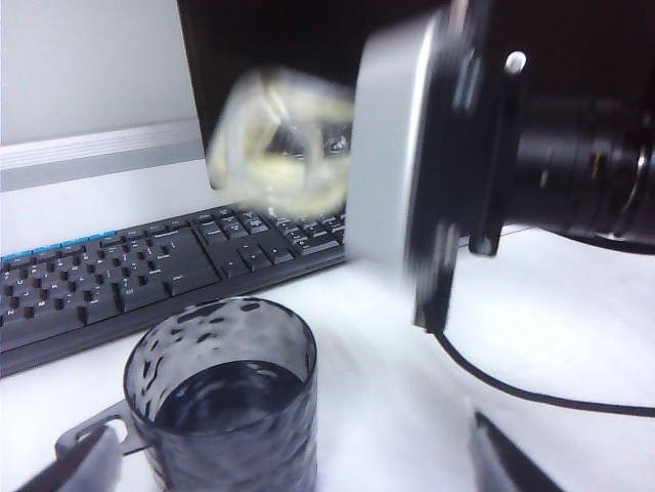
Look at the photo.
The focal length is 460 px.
| real distance the spot at x=160, y=383 to the spot at x=86, y=285 | 7 in. |
| measured depth of the black keyboard located at x=132, y=267 | 15 in. |
| estimated depth of the spot at x=517, y=176 | 7 in. |
| nearer the camera, the spot at x=86, y=285 or the spot at x=160, y=383 | The spot at x=160, y=383. |
| the spot at x=78, y=356 vs the spot at x=426, y=72 farther | The spot at x=78, y=356. |
| the black keyboard located at x=132, y=267 ↔ the spot at x=426, y=72 distance | 13 in. |
| the spot at x=350, y=343 depth estimate | 13 in. |
| the spot at x=162, y=83 camera distance | 16 in. |
